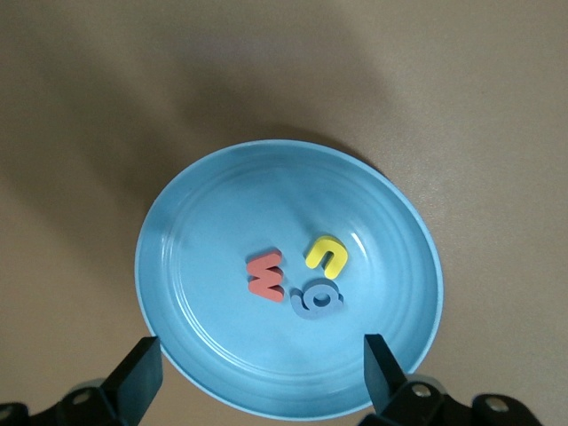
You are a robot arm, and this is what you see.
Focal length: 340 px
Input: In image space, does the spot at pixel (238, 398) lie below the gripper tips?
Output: yes
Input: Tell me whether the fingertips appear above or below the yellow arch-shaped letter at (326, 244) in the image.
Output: below
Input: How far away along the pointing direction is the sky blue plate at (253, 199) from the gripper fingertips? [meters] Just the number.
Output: 0.065
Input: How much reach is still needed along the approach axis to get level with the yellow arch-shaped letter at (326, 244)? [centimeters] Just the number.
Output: 5.9
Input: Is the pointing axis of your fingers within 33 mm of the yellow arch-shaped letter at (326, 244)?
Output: no
